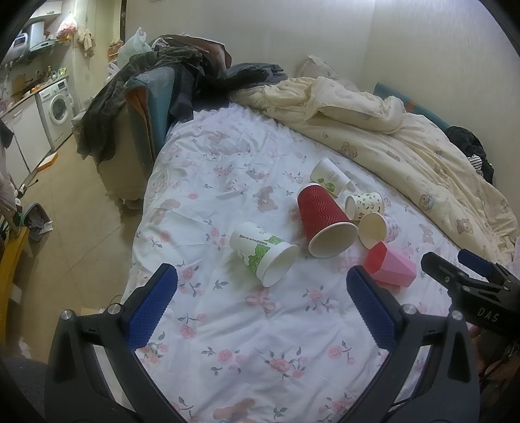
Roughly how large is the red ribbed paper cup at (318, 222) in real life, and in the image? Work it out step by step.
True size ≈ 12.9 cm
Edges: (297, 197), (343, 251)
Apparent size = sqrt((343 - 297)^2 + (251 - 197)^2) = 71 px
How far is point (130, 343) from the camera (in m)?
0.054
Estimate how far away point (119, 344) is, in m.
0.044
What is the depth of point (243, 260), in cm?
27.1
